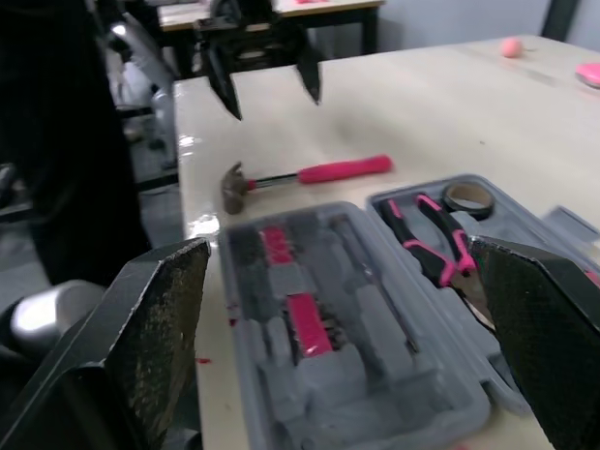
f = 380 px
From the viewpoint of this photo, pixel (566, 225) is 10.8 in away.
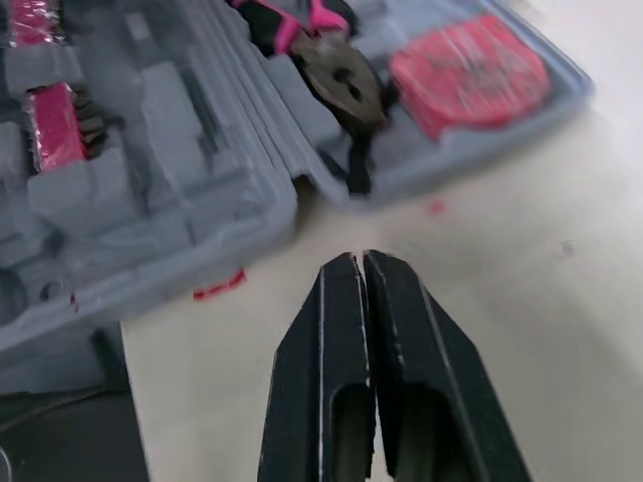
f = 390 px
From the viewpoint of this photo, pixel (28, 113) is 6.4 in away.
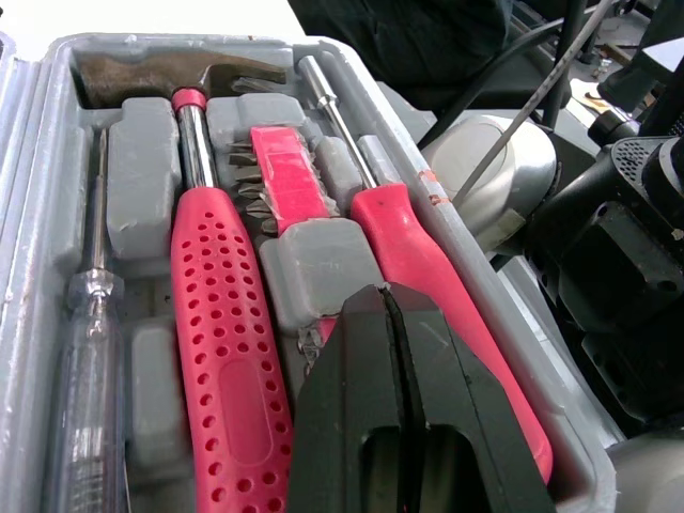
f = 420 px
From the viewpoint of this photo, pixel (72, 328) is 3.5 in away.
